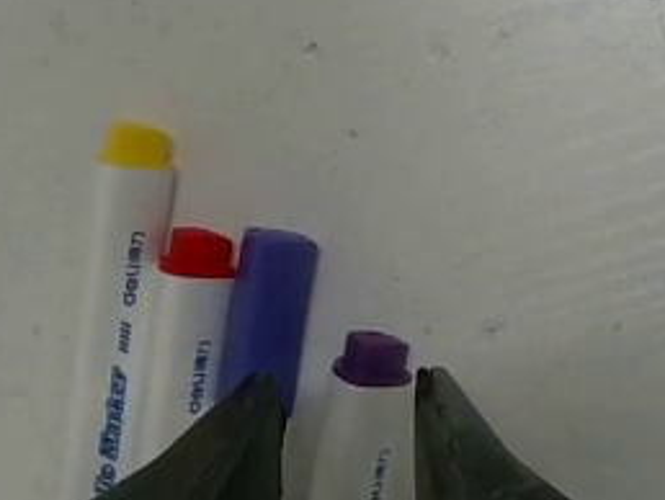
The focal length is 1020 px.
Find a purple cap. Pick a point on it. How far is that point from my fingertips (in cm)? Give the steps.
Where the fingertips would meet: pixel (348, 391), depth ≈ 14.9 cm
Purple cap: pixel (279, 259), depth ≈ 16.4 cm
Forward = object depth − fingertip depth = 16.4 − 14.9 = 1.5 cm
Right of the fingertips ≈ -1.2 cm
Down from the fingertips ≈ -1.9 cm
Total distance = √(forward² + right² + down²) = √(1.5² + (-1.2)² + (-1.9)²) = 2.7 cm
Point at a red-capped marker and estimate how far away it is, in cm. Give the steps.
Position in the image: (192, 279)
Opposite edges: (146, 349), (218, 360)
Span in the image = √((218 − 146)² + (360 − 349)²) = 73 px
Actual span ≈ 1.2 cm
Distance = focal length × actual span ÷ span in the image = 1020 × 1.2 ÷ 73 = 16.8 cm
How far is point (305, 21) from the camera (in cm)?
16.6
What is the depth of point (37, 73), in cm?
17.6
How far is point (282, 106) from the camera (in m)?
0.167
